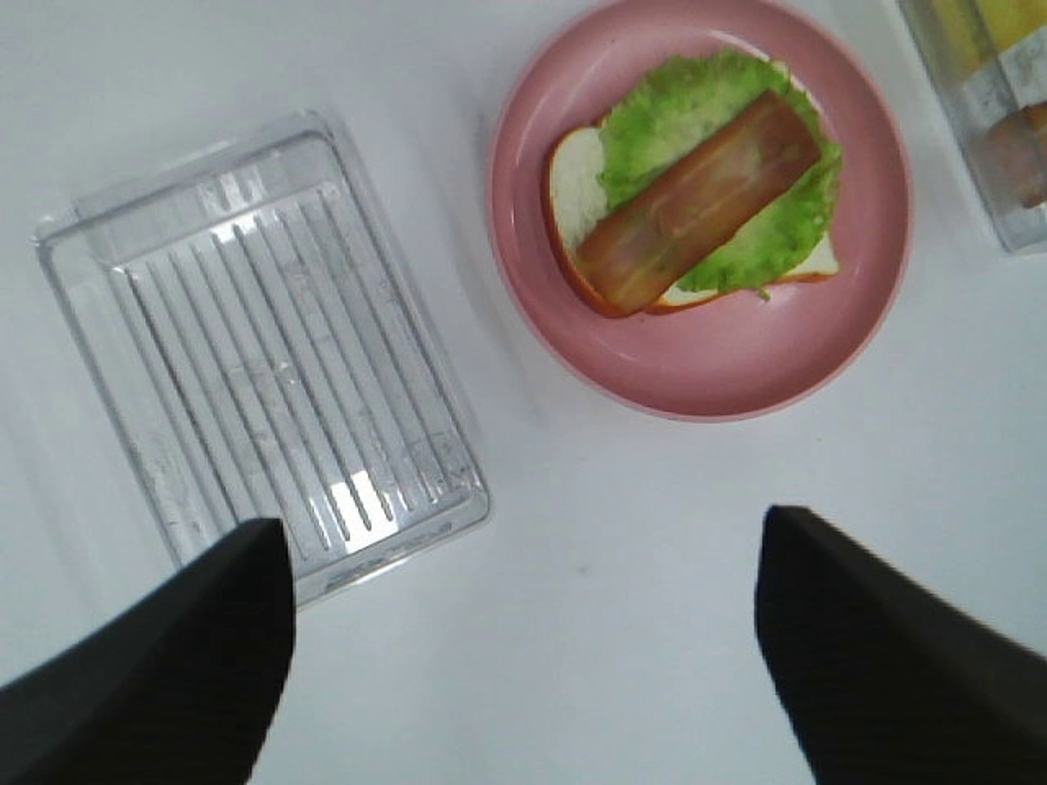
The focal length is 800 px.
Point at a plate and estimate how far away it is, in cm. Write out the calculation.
Location: (740, 355)
Edges: (489, 210), (910, 210)
Size in the image = 910 - 489 = 421 px
Physical size ~ 20.5 cm
Depth = focal length * physical size / size in the image = 800 * 20.5 / 421 = 39.0 cm
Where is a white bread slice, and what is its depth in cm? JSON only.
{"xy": [576, 200], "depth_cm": 39.0}
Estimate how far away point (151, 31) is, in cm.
39.7
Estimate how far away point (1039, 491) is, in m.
0.431
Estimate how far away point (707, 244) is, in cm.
38.8
